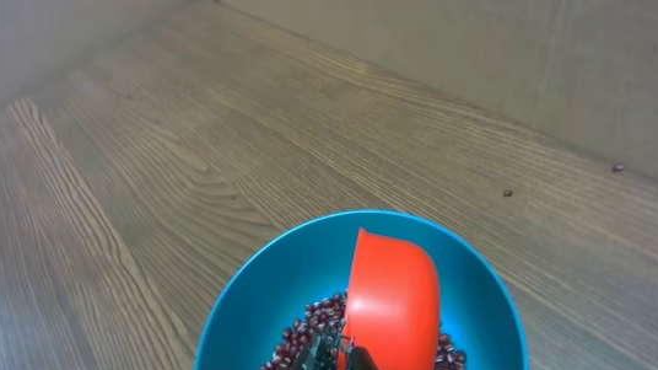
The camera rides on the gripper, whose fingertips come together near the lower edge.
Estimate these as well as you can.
What is the separation between the fingertips and the blue bowl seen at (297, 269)? Roughly is fine. Answer: roughly 7 inches
